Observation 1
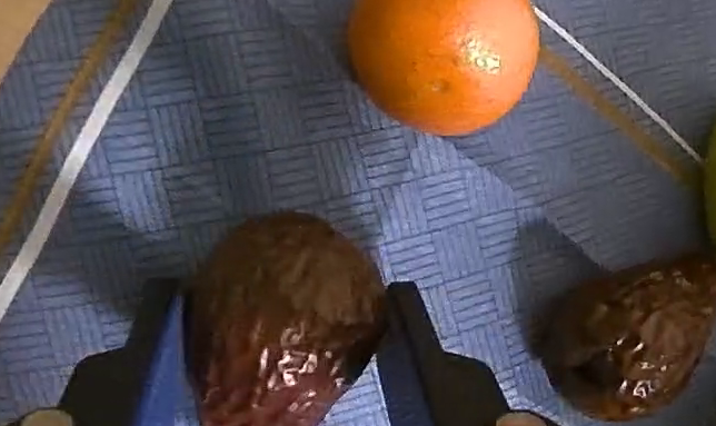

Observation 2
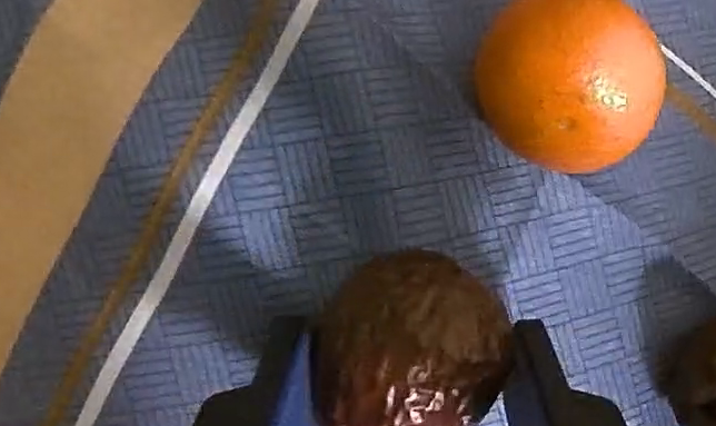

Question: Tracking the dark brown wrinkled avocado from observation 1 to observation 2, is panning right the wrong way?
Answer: no

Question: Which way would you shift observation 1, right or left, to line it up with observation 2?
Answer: right

